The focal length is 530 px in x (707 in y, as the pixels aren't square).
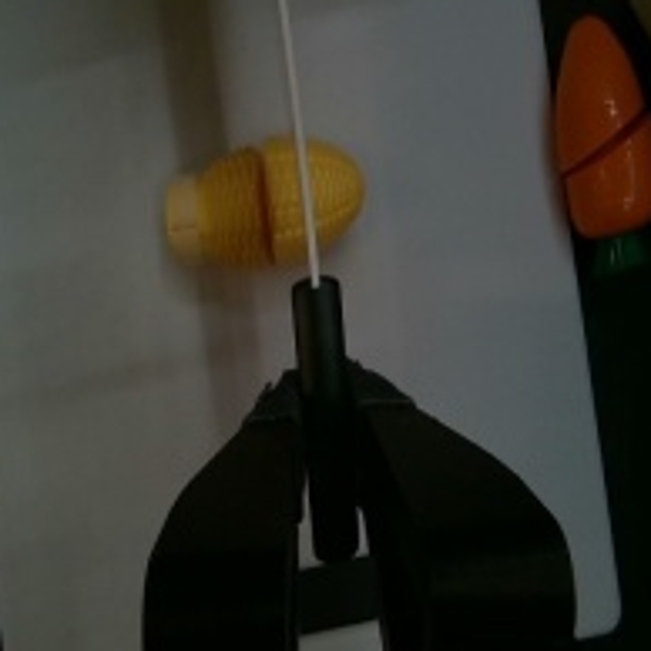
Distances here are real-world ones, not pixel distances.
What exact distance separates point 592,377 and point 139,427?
204 millimetres

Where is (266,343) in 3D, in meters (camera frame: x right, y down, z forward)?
(-0.026, 0.006, 0.234)

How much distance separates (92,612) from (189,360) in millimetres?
96

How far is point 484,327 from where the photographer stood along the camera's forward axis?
0.24m

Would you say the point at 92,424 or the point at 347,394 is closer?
the point at 347,394

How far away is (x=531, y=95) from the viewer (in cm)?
24.5

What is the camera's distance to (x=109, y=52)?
236 mm

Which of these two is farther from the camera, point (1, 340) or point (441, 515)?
point (1, 340)

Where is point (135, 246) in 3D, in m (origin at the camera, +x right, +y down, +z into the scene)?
(-0.085, -0.026, 0.234)

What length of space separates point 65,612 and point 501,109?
26.0 cm

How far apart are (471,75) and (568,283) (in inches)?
3.25

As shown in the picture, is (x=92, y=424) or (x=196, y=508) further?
(x=92, y=424)

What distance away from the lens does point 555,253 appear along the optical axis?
0.24 meters

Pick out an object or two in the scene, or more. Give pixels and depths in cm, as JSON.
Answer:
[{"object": "board", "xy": [75, 421], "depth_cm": 23.1}]

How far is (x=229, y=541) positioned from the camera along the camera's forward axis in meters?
0.07

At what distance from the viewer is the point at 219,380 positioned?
0.765 ft

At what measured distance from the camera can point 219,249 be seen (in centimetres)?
21.1

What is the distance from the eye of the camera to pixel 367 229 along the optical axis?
0.24 metres
